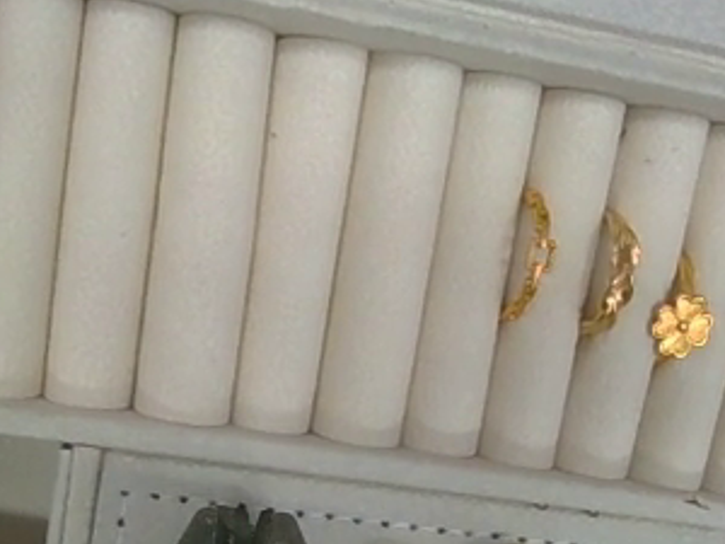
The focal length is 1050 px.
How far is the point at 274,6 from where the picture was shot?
14.2cm

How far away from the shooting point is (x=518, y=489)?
159 mm

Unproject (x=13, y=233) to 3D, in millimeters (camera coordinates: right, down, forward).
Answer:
(-51, -6, 151)

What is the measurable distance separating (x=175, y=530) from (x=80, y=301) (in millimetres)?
37

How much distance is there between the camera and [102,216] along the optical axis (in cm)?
15.3

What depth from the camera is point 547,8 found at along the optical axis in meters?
0.150

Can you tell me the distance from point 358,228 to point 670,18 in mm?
52

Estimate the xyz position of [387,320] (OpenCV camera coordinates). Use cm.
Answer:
(0.4, 0.8, 16.1)

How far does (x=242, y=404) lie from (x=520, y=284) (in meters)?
0.048

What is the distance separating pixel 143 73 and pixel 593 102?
67 mm

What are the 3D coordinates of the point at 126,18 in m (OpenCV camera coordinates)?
(-0.034, -0.036, 0.151)

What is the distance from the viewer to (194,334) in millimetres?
155

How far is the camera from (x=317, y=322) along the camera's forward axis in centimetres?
16.1

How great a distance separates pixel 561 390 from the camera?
16.9 centimetres

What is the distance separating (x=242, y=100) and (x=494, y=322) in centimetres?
5.1

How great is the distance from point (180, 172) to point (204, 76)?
0.56 inches

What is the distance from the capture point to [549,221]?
16.1 centimetres

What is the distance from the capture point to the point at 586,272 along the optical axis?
168 millimetres
